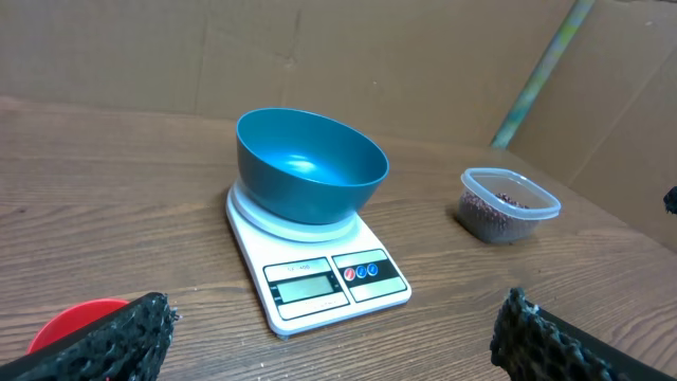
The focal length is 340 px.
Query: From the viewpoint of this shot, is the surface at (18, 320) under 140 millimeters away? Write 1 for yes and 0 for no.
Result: 0
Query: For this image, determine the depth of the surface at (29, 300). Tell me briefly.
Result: 242 millimeters or so.
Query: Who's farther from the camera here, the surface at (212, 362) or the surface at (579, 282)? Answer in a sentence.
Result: The more distant is the surface at (579, 282).
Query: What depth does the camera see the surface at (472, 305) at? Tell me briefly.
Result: About 384 millimeters from the camera.
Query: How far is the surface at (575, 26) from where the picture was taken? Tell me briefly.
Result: Roughly 902 millimeters.
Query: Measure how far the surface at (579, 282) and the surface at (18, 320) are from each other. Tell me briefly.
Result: 632 millimeters
